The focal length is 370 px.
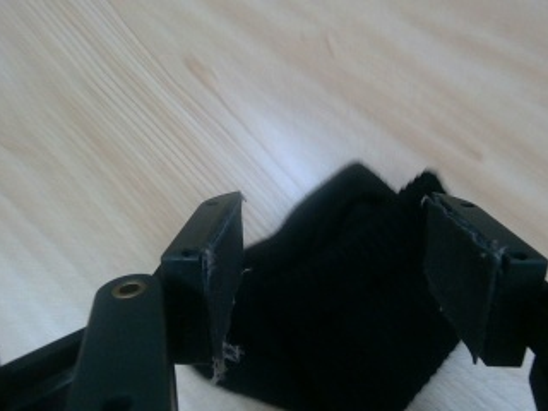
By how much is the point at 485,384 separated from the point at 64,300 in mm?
160

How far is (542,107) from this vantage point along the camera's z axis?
0.18m

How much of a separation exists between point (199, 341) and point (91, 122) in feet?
0.48

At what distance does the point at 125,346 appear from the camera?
55 mm

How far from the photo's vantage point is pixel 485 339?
0.231 ft

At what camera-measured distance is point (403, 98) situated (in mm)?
182

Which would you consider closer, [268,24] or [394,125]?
[394,125]

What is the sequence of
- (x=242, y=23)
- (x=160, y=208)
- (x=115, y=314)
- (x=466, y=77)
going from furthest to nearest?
(x=242, y=23), (x=466, y=77), (x=160, y=208), (x=115, y=314)

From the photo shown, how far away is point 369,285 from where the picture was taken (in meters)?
0.12

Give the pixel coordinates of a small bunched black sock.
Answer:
(345, 315)

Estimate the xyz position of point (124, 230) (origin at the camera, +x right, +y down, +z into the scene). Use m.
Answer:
(-0.062, 0.010, 0.159)

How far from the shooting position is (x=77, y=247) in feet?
0.52

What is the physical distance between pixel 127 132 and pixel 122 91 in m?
0.03

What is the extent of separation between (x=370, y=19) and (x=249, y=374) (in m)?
0.19

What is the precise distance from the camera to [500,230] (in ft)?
0.24

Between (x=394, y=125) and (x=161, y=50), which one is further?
(x=161, y=50)

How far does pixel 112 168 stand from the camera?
0.563 ft

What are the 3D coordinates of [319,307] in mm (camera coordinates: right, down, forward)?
(15, 33, 119)
